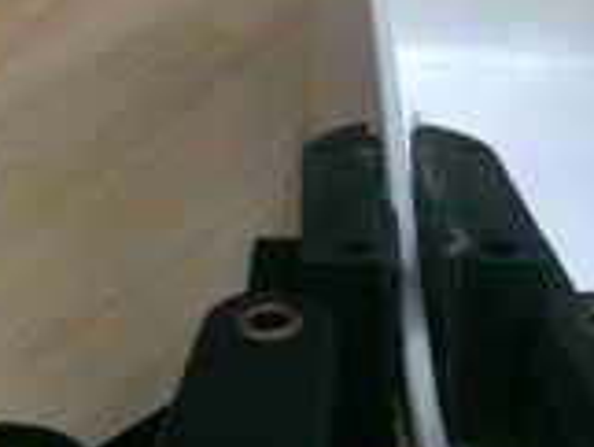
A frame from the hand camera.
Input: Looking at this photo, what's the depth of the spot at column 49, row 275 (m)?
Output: 0.248 m
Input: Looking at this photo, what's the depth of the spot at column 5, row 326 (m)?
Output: 0.237 m
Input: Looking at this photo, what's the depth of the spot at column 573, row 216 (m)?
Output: 0.259 m
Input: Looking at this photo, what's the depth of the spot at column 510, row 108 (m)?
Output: 0.286 m
